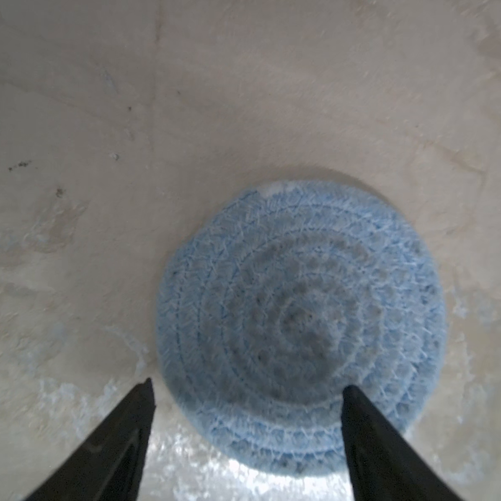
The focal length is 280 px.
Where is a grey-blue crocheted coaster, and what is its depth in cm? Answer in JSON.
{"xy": [299, 320], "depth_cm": 10.4}
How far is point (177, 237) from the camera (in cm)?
10.9
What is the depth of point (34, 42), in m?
0.108
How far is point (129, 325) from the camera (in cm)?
10.9
